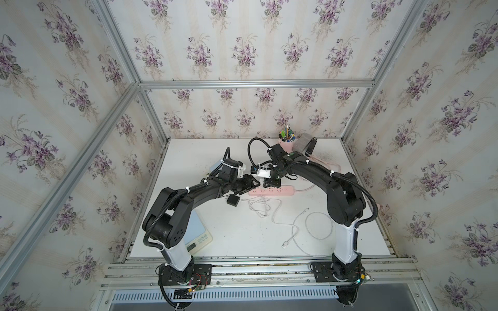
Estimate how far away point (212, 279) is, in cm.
73.3
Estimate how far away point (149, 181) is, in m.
1.058
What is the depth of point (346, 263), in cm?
63.0
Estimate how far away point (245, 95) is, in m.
1.042
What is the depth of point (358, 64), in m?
0.914
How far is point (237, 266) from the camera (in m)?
0.773
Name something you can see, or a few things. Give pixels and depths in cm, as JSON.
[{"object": "thin white USB cable", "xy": [294, 221], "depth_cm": 88.3}, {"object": "aluminium base rail", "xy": [401, 272], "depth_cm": 76.2}, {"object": "aluminium enclosure frame", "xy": [141, 84], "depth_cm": 93.5}]
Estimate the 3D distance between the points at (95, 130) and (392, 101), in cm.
126.3
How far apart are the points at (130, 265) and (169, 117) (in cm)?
76.4
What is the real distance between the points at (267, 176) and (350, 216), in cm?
37.4
